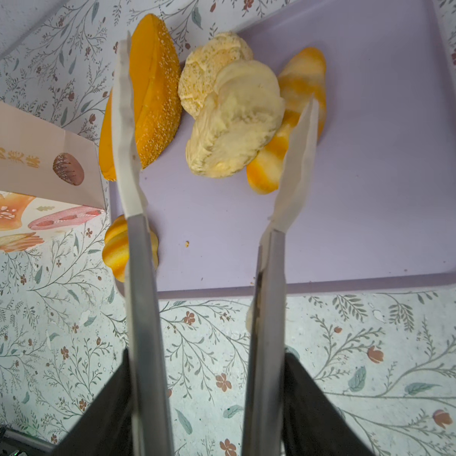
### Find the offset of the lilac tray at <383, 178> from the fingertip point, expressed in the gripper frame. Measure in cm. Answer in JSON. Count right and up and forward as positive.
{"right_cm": 15.2, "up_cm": 2.0, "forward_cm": 15.1}

